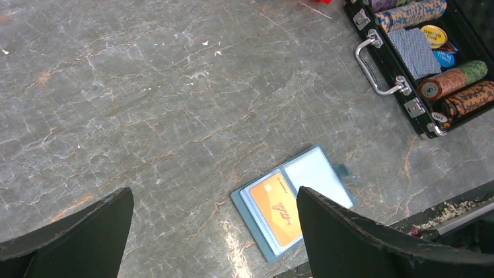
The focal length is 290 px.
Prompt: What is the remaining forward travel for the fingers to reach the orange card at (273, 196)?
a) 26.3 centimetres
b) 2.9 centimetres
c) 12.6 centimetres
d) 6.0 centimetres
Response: c

